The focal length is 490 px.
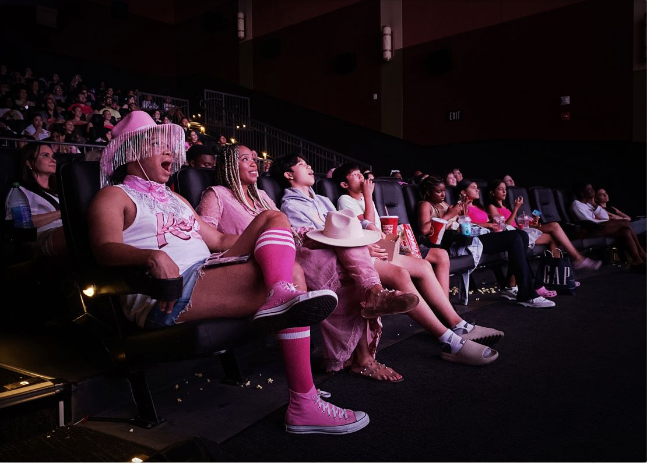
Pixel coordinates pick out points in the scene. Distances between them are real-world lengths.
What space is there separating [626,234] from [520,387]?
12.1ft

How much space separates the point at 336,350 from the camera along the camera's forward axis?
1.99 metres

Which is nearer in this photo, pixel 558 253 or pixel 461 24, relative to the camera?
pixel 558 253

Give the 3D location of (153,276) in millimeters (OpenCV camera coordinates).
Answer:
(-461, 123, 1318)

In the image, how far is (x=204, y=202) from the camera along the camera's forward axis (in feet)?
6.94

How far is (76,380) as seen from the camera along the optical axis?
1595mm

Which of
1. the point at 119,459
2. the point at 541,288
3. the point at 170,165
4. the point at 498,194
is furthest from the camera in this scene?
the point at 498,194

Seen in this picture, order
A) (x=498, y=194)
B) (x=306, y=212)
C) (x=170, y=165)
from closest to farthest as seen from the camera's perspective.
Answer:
(x=170, y=165) → (x=306, y=212) → (x=498, y=194)

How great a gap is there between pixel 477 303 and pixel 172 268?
2.52 m

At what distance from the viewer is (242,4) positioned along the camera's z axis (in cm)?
1017

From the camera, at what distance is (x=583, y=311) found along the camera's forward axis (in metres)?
2.93

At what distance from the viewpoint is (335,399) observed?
5.71ft

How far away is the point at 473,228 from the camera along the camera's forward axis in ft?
10.5

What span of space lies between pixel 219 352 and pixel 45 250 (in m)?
1.23

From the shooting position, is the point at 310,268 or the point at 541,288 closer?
the point at 310,268

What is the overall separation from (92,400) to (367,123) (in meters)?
8.23

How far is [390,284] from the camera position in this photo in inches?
78.8

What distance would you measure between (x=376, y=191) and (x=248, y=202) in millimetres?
1305

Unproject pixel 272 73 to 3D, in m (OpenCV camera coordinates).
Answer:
(-1.11, -3.45, 10.57)

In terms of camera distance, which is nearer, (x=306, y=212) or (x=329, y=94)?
(x=306, y=212)

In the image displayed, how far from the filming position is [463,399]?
169cm

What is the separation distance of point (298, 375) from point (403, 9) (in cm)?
822

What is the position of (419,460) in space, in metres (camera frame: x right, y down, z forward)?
(0.26, 0.62, 1.31)
